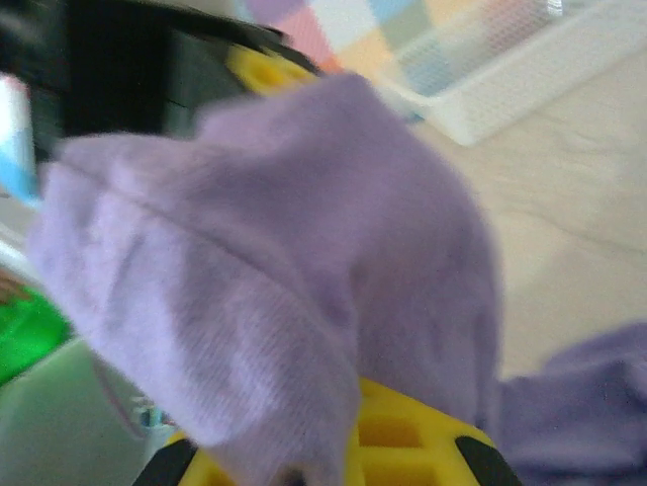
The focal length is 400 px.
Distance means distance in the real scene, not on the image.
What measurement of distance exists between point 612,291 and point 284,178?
355 mm

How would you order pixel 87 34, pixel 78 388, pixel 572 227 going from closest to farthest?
pixel 87 34
pixel 572 227
pixel 78 388

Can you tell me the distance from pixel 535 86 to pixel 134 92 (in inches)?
21.21

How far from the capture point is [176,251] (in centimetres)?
5.7

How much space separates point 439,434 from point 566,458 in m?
0.23

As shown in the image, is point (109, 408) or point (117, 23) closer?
point (117, 23)

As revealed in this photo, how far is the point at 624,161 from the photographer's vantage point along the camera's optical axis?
0.41 metres

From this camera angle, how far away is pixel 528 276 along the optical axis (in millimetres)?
371

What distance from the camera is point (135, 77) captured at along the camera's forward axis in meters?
0.12

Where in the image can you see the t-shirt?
[254,233]

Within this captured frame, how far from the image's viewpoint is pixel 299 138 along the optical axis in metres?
0.08

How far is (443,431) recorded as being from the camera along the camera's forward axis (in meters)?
0.07

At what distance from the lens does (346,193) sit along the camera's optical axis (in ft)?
0.26

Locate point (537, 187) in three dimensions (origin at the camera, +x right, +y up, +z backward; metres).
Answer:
(0.246, 0.064, -0.443)

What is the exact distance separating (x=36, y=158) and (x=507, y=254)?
39.7cm

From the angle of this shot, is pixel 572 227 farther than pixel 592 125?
No

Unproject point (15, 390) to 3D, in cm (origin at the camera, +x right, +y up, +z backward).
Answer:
(-58.5, -28.1, -76.0)

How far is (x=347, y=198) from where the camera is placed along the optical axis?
8.0cm
